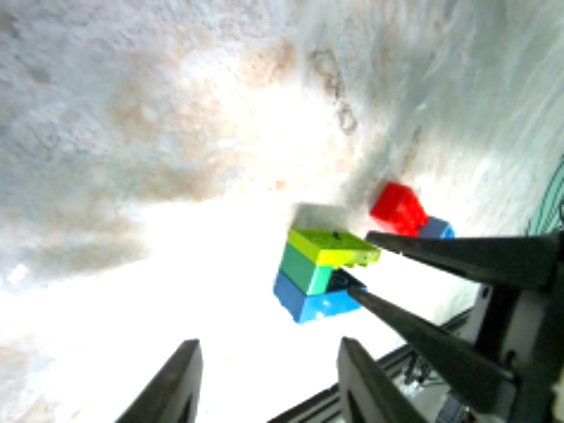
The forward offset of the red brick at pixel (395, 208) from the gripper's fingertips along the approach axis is 11 cm.
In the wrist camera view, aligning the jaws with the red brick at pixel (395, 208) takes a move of 10 cm to the right and 1 cm up.
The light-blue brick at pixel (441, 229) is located 18 cm from the end effector's fingertips.
